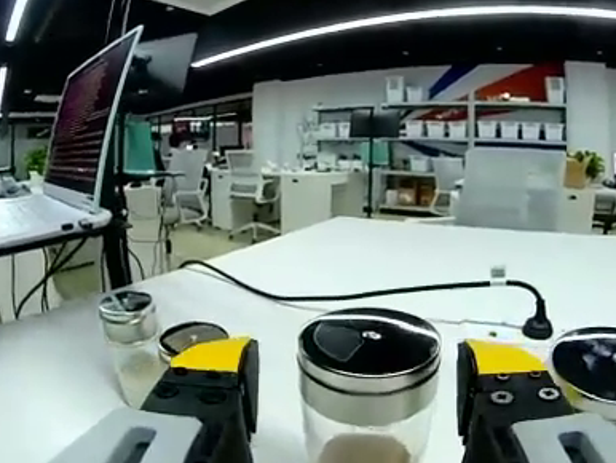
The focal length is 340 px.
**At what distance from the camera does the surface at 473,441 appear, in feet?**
approximately 0.2 ft

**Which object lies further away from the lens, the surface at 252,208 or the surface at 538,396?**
the surface at 252,208

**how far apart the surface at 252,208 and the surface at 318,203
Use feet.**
approximately 2.9 ft

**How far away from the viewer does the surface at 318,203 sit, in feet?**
approximately 11.5 ft

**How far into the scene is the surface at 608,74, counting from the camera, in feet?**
approximately 9.7 ft

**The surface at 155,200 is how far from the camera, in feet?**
approximately 6.4 ft

